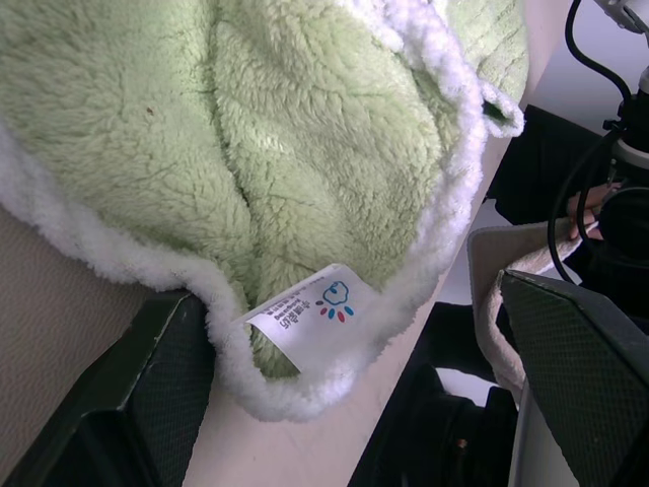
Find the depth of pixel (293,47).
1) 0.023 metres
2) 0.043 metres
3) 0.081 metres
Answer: 3)
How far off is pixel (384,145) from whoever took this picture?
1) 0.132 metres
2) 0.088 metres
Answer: 2)
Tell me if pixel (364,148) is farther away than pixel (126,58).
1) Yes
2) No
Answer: 1)
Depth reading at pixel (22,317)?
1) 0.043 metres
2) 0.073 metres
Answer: 2)
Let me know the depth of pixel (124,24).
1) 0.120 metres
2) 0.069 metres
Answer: 2)
